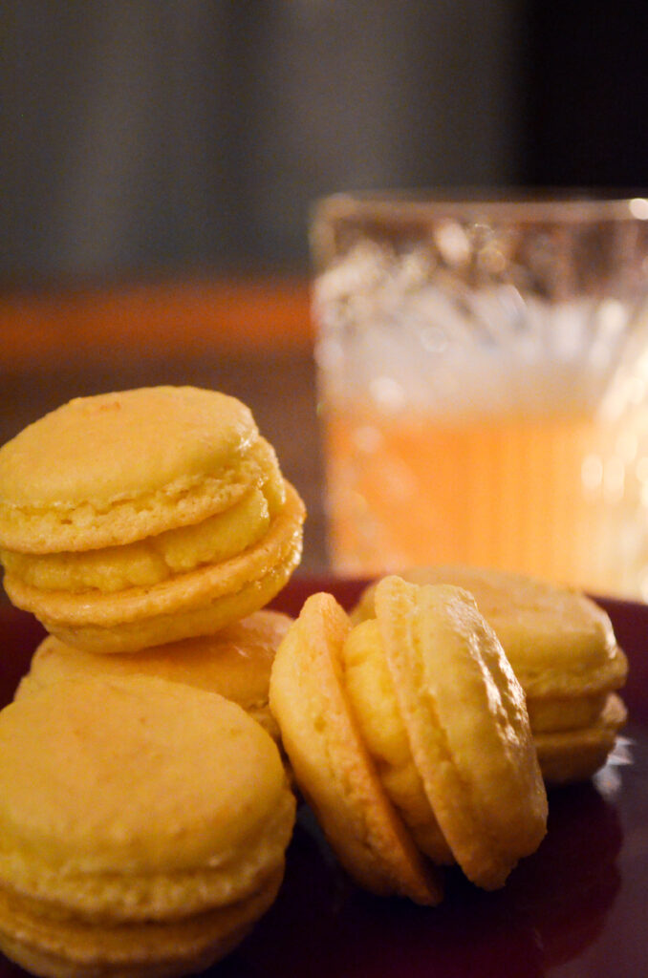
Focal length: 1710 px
<question>Tell me the width of the macaron @ (408, 737) in the real world. Report lengths in centimeters. Round it.</question>
<answer>4 cm.</answer>
<question>Can u tell how long the macaron shell @ (463, 726) is
Report lengths in centimeters. Round it.</question>
<answer>4 cm.</answer>
